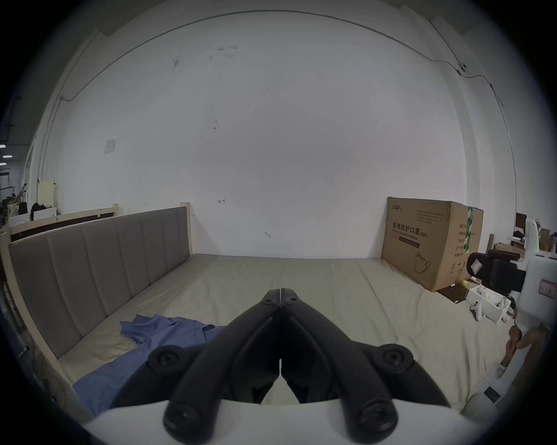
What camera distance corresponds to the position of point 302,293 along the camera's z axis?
703mm

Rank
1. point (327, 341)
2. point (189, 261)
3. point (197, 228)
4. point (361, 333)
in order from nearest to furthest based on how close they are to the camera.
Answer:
point (327, 341) < point (361, 333) < point (189, 261) < point (197, 228)

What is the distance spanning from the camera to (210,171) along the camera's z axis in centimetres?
106.9

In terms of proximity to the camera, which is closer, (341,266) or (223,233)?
(341,266)

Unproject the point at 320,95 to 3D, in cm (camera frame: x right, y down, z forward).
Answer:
(31.3, -96.0, 96.7)

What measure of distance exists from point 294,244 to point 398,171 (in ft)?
3.35

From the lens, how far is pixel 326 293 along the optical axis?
69.6cm

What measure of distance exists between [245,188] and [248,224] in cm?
24.8

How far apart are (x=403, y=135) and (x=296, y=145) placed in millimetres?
949

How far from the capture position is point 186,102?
3.171 ft

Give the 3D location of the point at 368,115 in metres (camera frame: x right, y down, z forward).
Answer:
(0.701, -0.840, 0.984)

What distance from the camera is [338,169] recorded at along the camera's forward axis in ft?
3.51

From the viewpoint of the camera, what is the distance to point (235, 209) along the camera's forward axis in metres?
1.11

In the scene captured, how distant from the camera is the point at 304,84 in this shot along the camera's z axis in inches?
37.50

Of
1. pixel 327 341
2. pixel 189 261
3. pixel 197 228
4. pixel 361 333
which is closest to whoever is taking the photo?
pixel 327 341

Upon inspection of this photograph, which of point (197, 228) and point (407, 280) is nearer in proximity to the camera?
point (407, 280)

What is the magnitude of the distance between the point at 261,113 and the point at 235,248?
38.99 inches

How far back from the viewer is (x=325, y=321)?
7.1 cm

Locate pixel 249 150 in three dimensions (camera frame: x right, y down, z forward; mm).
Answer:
(-202, -501, 1048)

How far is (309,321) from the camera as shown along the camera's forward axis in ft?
0.23

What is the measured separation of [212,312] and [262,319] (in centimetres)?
58.0

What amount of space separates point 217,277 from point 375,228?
1.15 m
